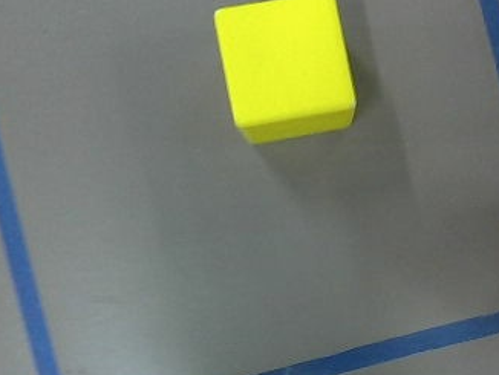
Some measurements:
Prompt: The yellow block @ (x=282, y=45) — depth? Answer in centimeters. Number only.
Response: 28.3

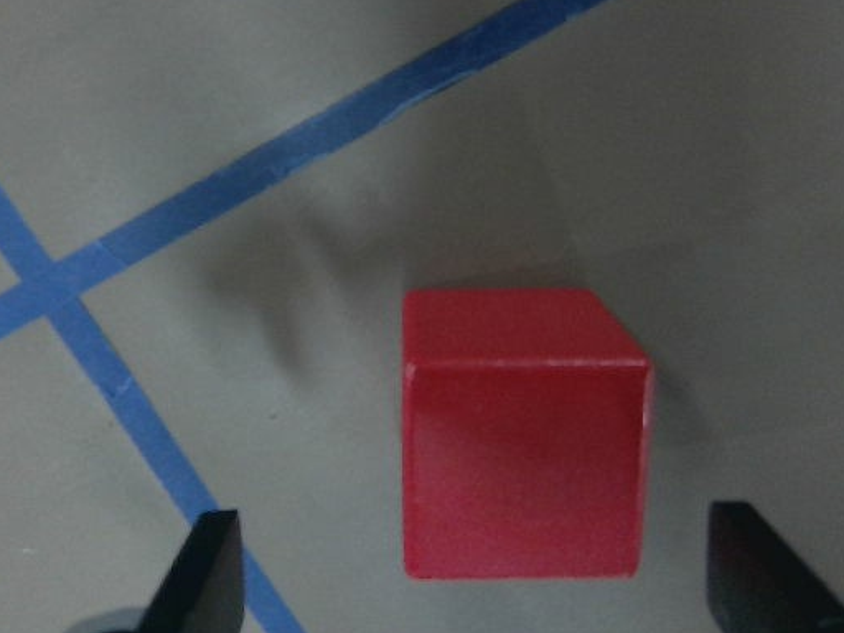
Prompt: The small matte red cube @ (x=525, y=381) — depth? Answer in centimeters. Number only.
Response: 14.7

